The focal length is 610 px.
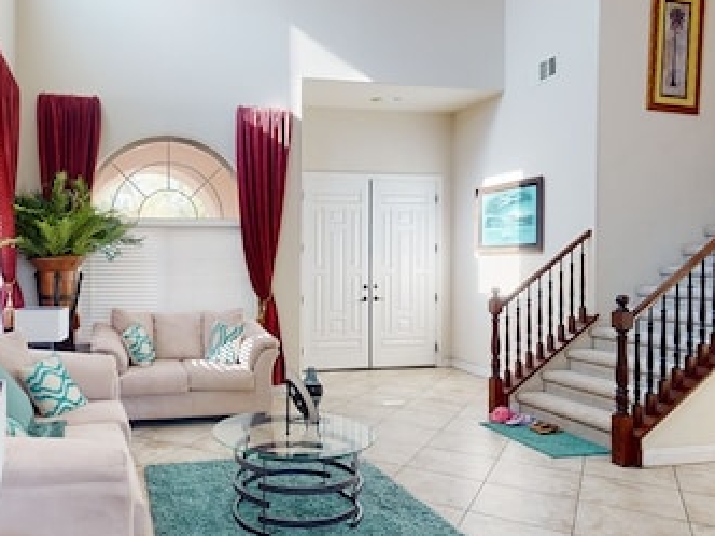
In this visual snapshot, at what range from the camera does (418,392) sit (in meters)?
5.97

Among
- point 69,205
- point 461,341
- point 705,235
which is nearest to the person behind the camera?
point 69,205

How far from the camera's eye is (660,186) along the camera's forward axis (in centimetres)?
561

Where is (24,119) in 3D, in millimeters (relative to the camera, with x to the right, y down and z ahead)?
(-2852, -1288, 4816)

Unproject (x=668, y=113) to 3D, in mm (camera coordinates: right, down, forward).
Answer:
(2432, -1259, 5636)

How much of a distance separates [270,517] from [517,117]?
15.4ft

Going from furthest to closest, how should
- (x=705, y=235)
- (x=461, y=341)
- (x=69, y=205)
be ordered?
(x=461, y=341), (x=705, y=235), (x=69, y=205)

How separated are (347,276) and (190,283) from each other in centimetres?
205

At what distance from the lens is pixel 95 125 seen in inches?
196

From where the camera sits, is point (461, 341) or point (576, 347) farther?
point (461, 341)

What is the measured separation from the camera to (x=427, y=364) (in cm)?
730

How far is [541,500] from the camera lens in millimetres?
3483

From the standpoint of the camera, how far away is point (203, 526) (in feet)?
9.11

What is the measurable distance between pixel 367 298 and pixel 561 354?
7.33 feet

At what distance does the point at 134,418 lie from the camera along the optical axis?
431 cm

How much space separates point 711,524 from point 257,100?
437 cm

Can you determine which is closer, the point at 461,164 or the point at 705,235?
the point at 705,235

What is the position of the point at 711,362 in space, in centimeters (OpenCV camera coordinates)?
(213, 59, 439)

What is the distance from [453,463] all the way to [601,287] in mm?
2243

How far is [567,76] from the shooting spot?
18.6 feet

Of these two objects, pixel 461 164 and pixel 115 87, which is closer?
pixel 115 87

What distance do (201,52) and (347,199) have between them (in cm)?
234

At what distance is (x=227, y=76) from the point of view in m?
5.47
